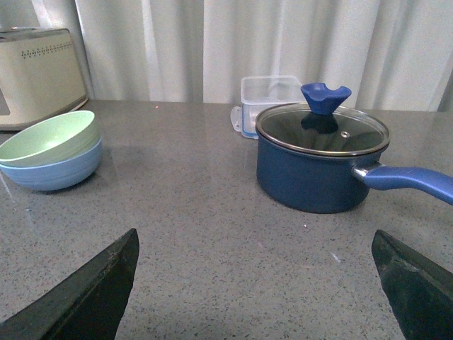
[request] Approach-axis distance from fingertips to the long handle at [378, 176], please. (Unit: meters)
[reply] about 0.169 meters
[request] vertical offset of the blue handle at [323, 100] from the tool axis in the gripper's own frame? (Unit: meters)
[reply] down by 0.023 meters
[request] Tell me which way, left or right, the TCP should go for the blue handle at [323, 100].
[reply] right
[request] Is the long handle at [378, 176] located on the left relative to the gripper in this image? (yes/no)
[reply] no
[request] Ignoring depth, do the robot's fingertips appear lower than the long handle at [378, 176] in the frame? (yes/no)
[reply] yes
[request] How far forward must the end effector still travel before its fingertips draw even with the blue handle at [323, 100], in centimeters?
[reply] about 25.7 centimeters
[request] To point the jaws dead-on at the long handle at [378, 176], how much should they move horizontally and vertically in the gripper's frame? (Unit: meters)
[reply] right by 0.145 meters, down by 0.075 meters
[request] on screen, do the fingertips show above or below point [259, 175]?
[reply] below
